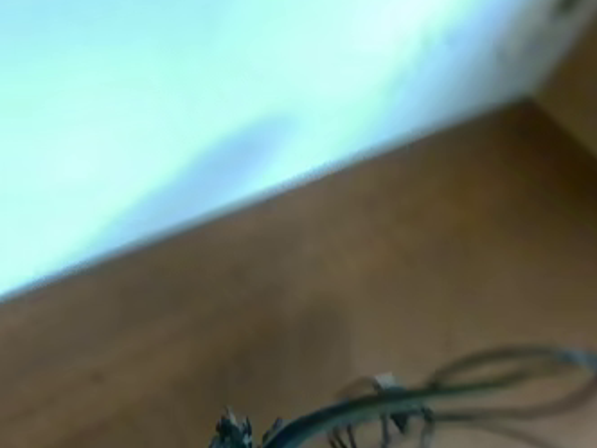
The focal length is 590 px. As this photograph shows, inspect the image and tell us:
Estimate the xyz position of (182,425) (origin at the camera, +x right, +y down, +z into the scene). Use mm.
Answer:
(-106, 183, 517)

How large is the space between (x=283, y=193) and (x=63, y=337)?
319 mm

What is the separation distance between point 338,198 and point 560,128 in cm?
49.3

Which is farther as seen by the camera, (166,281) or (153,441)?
(166,281)

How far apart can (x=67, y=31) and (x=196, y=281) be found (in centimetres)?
30.8

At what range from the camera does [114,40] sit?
40.5 centimetres

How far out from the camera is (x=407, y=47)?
0.671 m

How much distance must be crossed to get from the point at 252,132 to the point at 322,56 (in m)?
0.101

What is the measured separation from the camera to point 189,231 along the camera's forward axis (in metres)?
0.653

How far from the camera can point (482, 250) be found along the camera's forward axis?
78.2cm

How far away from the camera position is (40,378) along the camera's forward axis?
502 millimetres

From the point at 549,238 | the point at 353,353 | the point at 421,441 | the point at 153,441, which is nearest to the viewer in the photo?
the point at 153,441

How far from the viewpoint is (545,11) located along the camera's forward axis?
830 millimetres

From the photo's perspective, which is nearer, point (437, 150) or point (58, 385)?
point (58, 385)

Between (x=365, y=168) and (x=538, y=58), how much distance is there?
0.366 metres

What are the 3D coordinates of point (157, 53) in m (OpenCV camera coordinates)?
(-0.106, -0.128, 0.438)

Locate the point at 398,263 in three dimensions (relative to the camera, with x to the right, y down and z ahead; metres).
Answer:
(0.121, 0.049, 0.721)

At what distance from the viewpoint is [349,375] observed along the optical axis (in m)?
0.605

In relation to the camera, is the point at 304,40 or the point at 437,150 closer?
the point at 304,40

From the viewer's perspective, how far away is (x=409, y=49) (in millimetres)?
675

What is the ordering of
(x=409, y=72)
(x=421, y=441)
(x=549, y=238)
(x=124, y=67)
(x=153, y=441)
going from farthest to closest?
1. (x=549, y=238)
2. (x=409, y=72)
3. (x=421, y=441)
4. (x=153, y=441)
5. (x=124, y=67)

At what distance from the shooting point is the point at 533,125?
39.66 inches

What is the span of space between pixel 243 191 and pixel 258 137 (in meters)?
0.085
